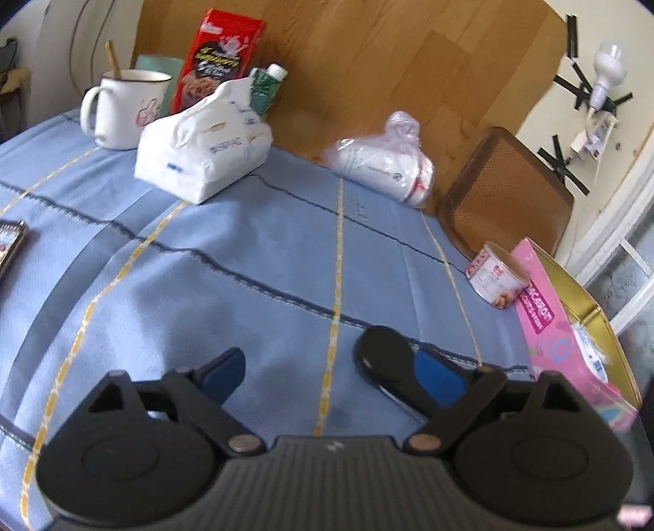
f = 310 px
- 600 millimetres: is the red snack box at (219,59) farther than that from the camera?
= no
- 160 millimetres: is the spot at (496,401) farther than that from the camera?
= no
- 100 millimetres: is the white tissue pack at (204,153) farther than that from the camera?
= yes
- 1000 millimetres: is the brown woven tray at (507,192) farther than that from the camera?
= no
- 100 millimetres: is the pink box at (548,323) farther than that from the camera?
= yes
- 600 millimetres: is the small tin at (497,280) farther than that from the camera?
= no
